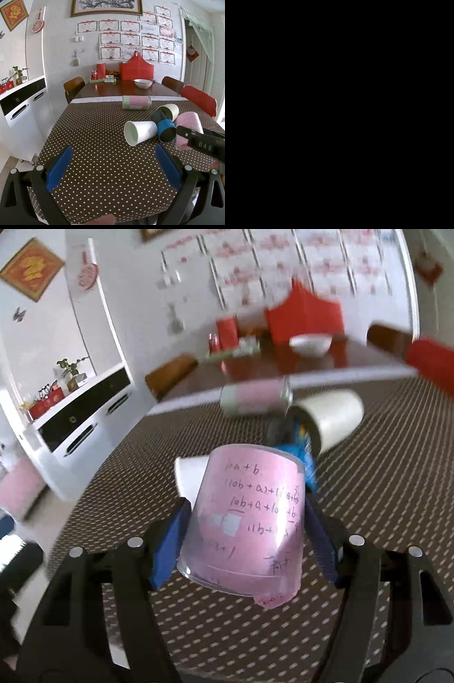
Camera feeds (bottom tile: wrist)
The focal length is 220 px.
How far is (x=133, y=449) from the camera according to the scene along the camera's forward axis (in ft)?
1.552

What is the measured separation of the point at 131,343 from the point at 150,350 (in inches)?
7.12

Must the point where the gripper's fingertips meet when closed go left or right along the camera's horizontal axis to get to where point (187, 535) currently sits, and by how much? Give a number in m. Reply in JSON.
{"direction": "left", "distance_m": 0.033}

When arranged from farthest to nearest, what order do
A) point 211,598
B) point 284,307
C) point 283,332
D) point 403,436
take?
point 283,332 → point 284,307 → point 403,436 → point 211,598

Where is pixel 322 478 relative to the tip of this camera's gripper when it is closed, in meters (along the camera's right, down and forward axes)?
(0.110, 0.000, 0.127)

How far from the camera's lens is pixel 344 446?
28.6 centimetres

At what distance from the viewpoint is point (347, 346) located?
2.366ft

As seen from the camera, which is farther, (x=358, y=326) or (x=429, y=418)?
(x=358, y=326)

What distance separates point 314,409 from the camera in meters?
0.252

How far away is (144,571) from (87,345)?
1.957m

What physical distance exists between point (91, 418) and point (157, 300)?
87.7 cm

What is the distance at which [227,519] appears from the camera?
9.1cm

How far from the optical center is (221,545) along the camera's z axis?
0.086 m

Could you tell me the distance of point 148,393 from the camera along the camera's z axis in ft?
5.166

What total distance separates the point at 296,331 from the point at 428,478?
3.354 feet

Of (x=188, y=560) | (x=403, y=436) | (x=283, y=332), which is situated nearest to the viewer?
(x=188, y=560)

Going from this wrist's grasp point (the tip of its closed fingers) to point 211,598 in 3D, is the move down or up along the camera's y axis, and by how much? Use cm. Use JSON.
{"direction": "down", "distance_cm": 11.2}

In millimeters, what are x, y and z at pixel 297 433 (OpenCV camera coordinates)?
(84, -26, 244)

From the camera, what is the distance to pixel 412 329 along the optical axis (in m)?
0.849

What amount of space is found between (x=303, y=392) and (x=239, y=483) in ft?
1.412

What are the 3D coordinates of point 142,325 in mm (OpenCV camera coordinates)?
(-627, -905, 1234)

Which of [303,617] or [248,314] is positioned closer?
[303,617]

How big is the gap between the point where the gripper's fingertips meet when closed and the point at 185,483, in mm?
118

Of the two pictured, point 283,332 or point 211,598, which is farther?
point 283,332

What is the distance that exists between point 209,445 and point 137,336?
1.380 meters

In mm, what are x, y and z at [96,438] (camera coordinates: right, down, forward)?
(-822, -98, 1164)

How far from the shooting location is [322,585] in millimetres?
156
